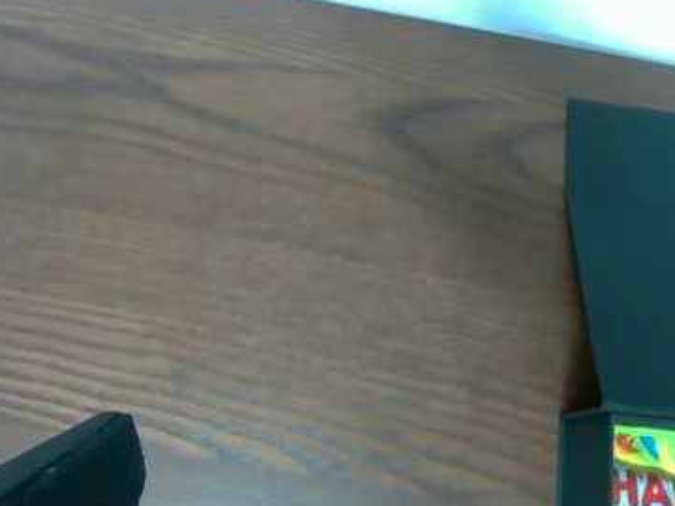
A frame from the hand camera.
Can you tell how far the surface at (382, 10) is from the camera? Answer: 0.500 m
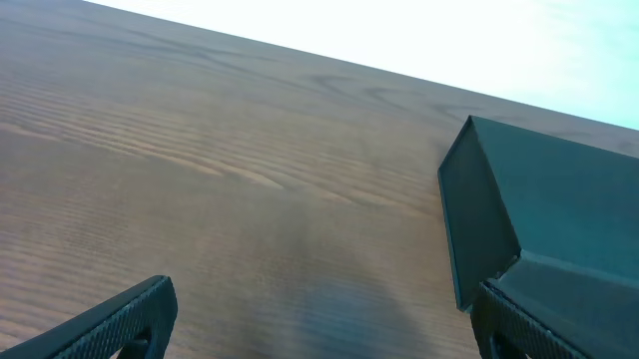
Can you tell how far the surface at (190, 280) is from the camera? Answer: 0.240 m
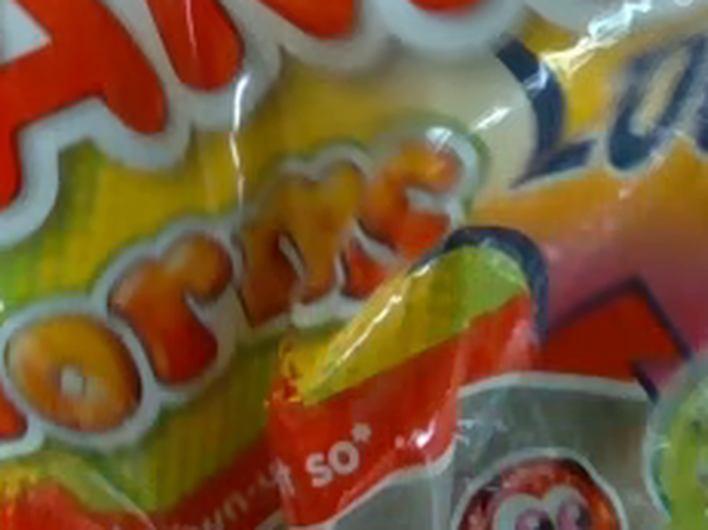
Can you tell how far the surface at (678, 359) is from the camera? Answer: 0.098 m
